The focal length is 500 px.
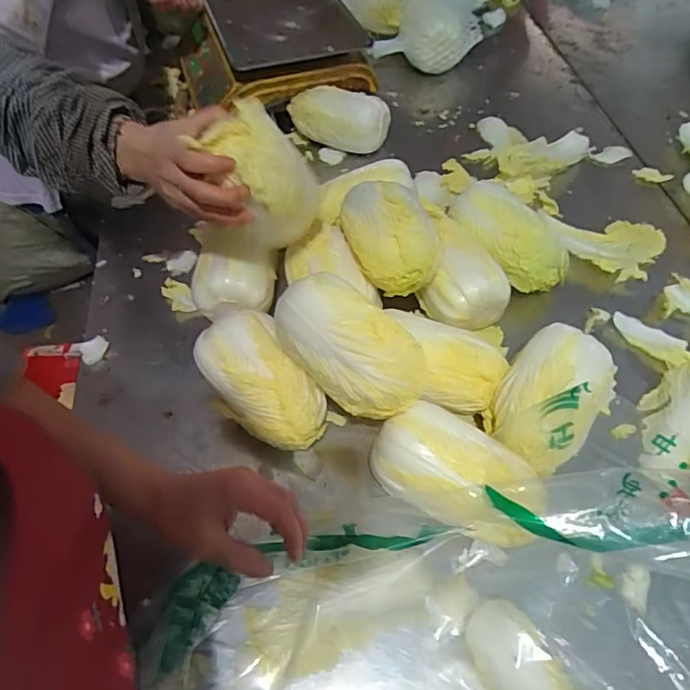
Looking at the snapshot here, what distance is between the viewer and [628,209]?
0.797 meters

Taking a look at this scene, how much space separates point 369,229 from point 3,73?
415 millimetres

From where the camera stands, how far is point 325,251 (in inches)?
25.07

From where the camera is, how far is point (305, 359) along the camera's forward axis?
0.511 meters

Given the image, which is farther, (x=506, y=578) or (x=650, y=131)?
(x=650, y=131)

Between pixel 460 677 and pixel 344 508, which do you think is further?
pixel 344 508

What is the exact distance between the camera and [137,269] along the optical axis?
0.742m

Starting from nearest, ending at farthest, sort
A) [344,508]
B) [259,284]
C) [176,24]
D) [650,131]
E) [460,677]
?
[460,677]
[344,508]
[259,284]
[650,131]
[176,24]

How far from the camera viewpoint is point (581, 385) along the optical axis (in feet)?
1.640

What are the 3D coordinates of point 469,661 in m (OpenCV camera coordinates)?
(0.113, 0.286, 0.454)

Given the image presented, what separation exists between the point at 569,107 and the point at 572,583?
34.86 inches

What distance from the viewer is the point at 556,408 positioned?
0.503 m

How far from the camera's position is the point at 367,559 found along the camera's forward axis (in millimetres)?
502

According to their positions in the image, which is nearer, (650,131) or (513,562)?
(513,562)

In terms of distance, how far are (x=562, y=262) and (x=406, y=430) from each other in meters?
0.348

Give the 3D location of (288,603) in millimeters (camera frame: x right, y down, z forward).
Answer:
(-55, 251, 489)

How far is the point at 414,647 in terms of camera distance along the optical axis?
46.7 cm

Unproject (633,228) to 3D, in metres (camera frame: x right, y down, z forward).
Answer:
(0.425, -0.171, 0.740)

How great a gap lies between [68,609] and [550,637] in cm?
41.9

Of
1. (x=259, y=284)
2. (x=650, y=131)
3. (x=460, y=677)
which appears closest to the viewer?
(x=460, y=677)

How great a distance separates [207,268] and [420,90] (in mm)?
711

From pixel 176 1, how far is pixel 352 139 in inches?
21.40

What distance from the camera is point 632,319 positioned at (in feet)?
2.211
